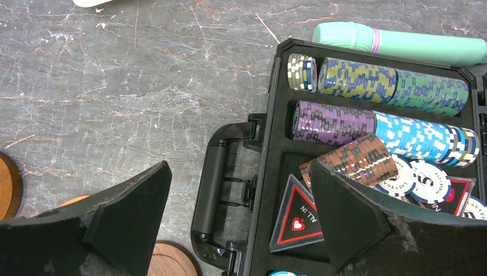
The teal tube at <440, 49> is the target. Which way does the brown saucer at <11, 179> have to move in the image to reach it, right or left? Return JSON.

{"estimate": "right"}

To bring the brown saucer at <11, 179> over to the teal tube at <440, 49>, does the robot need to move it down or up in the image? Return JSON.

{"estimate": "up"}

